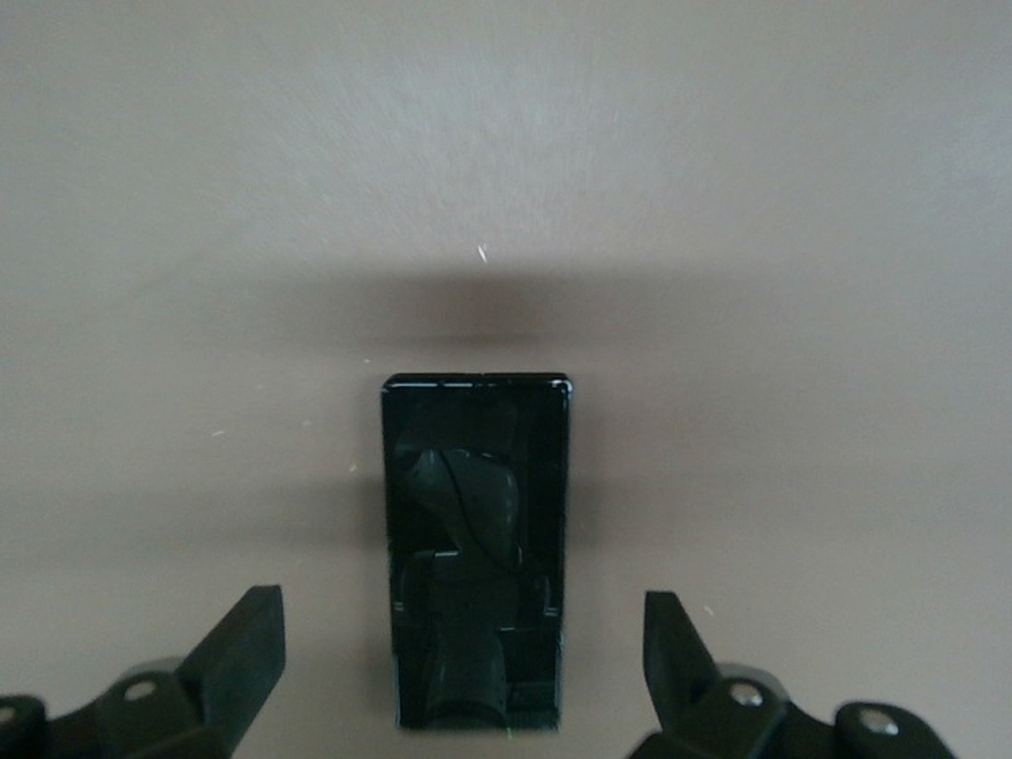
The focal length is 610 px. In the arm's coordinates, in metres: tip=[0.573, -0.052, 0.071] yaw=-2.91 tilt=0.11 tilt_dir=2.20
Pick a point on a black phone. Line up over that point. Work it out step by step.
Black phone: pixel (476, 443)
Spot straight below the gripper: (471, 497)
Gap right in the image ~ 0.003 m
Gap up in the image ~ 0.021 m
Image right, in the arm's axes = (cos(yaw), sin(yaw)) = (cos(-2.91), sin(-2.91)) = (-0.973, -0.230)
Image up, in the arm's axes = (-sin(yaw), cos(yaw)) = (0.230, -0.973)
Move = gap right * image right + gap up * image up = 0.003 * (-0.973, -0.230) + 0.021 * (0.230, -0.973) = (0.002, -0.021) m
Goal = tip + move = (0.573, -0.052) + (0.002, -0.021) = (0.575, -0.073) m
Length of the move = sqrt(0.002**2 + (-0.021)**2) = 0.021 m
Lined up before moving (within 0.02 m)? 0.021 >= 0.02, so no
